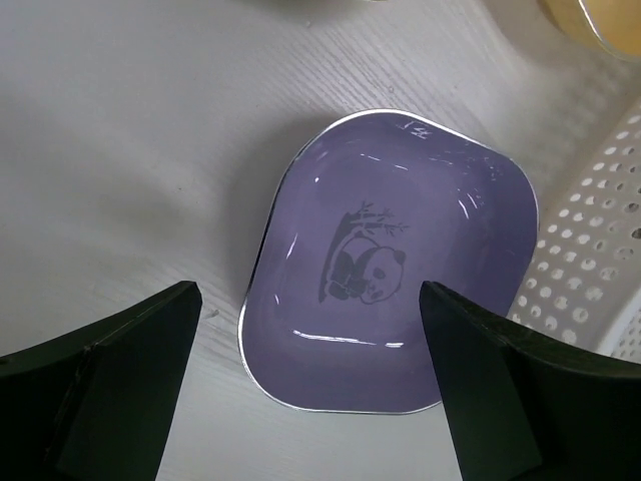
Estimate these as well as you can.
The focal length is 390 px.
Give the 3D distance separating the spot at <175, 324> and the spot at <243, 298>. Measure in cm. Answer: 7.0 centimetres
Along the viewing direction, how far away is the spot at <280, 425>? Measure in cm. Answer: 22.6 centimetres
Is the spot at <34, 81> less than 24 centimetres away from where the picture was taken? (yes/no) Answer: yes
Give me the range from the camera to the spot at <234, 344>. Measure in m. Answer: 0.201 metres
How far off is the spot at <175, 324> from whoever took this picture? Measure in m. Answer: 0.125 metres
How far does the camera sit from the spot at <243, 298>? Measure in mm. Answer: 195 millimetres
